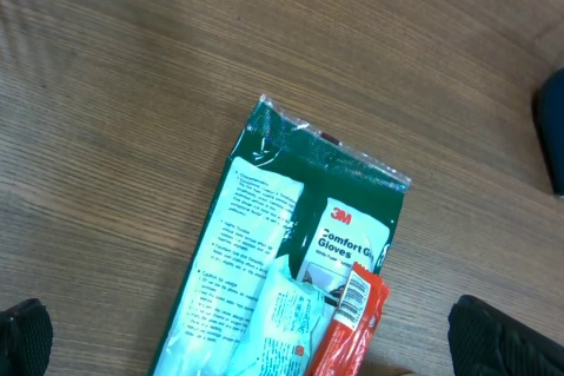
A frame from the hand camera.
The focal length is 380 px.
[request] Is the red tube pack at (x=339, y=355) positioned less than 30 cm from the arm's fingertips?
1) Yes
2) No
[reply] 1
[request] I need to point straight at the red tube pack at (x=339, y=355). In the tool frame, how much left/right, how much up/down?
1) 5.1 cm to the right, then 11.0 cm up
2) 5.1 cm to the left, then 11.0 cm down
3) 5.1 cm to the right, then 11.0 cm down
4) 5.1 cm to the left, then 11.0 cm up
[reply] 3
